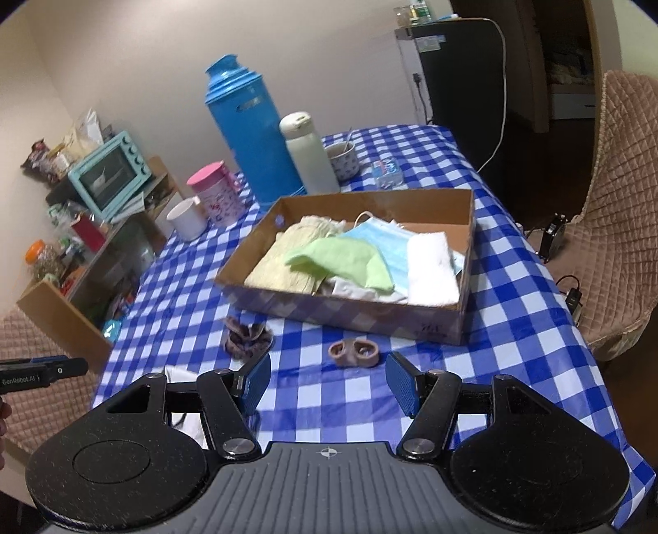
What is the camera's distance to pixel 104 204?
1.024 meters

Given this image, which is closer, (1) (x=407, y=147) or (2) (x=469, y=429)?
(2) (x=469, y=429)

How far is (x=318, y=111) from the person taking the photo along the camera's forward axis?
1.166m

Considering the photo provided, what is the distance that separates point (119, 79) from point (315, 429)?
1.626m

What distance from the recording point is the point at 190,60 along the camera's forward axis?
960mm

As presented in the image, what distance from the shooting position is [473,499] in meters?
0.039

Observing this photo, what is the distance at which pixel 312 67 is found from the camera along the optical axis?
1.022 metres

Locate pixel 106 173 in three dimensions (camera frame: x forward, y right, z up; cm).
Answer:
(106.2, -100.8, 50.2)

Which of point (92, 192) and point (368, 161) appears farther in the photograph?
point (92, 192)

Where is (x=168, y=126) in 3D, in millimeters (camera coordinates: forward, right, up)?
(1177, -761, 750)

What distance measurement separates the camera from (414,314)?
297 mm

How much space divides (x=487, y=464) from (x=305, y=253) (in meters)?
0.353

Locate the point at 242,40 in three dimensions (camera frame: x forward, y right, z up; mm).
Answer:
(922, -348, 989)

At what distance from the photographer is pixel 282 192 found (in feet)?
2.057

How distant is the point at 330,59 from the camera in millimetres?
995

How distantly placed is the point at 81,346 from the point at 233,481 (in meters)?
1.194

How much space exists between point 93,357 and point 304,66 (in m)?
1.404

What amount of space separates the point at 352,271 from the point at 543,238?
60.9 cm

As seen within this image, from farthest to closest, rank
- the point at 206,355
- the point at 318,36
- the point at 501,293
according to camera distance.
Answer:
1. the point at 318,36
2. the point at 206,355
3. the point at 501,293

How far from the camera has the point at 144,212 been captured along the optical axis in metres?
1.172

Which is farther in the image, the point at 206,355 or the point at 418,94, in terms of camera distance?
the point at 418,94

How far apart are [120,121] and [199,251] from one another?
1.146 metres

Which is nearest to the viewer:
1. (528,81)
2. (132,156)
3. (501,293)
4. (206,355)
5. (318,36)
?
(501,293)
